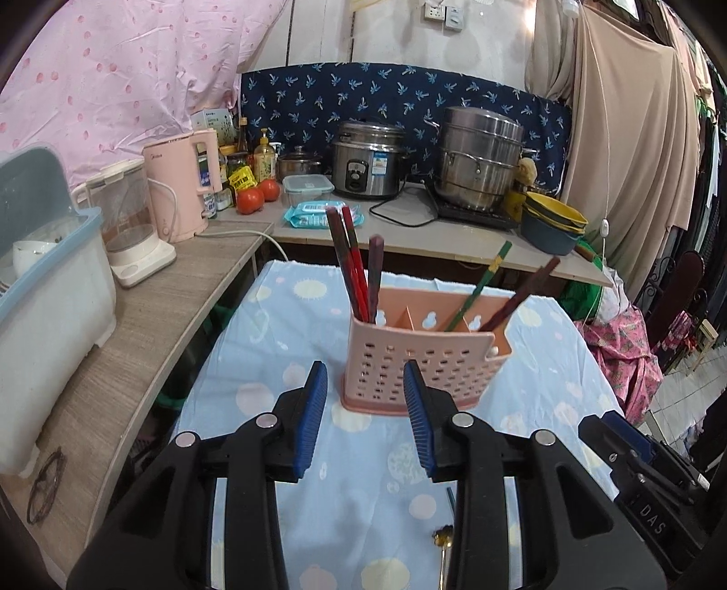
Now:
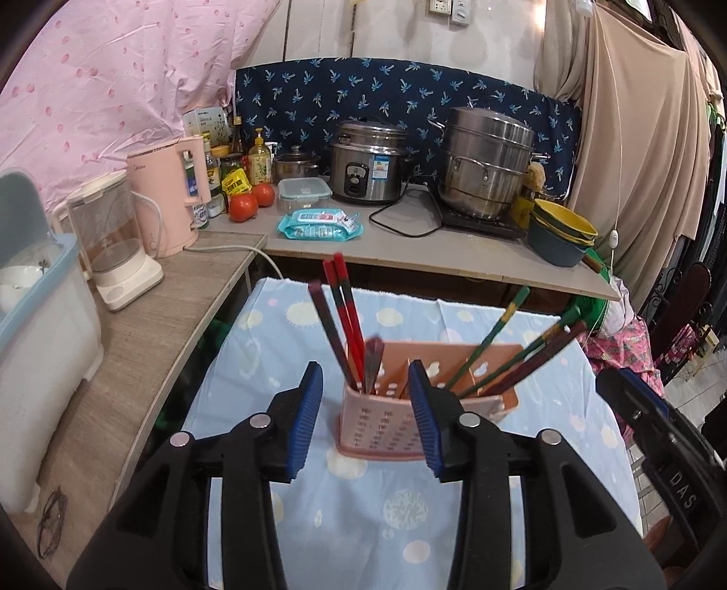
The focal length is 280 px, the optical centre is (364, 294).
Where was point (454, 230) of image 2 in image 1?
[449, 221]
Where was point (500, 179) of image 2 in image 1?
[492, 172]
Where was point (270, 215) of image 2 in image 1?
[275, 209]
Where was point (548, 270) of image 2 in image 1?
[541, 257]
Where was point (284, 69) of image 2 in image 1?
[287, 73]
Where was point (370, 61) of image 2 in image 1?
[368, 66]
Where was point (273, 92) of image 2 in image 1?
[277, 95]
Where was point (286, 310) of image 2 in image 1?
[293, 286]
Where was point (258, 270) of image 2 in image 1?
[263, 258]
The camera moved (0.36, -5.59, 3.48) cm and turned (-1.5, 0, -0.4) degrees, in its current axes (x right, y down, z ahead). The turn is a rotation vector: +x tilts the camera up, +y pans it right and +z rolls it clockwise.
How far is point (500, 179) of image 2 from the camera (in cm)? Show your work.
Match in image 1: (492, 172)
Lens distortion: too large to triangulate
Depth ≈ 66.8 cm
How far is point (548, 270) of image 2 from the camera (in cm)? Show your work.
Match in image 1: (541, 257)
Lens distortion: too large to triangulate
Depth ≈ 67.1 cm
